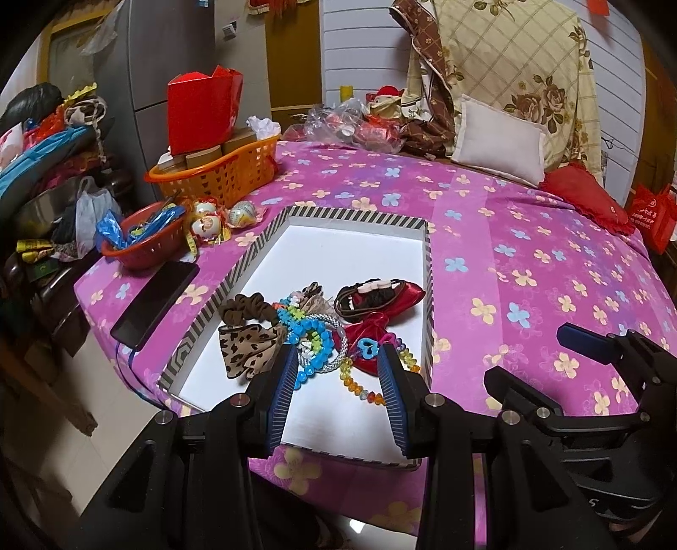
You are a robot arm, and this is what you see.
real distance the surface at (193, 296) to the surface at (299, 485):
26.5 cm.
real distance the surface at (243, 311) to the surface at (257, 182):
40.5 cm.
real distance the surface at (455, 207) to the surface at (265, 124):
48.9 cm.
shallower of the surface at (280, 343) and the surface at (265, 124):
The surface at (280, 343).
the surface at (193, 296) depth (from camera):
31.0 cm.
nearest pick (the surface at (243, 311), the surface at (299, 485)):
The surface at (299, 485).
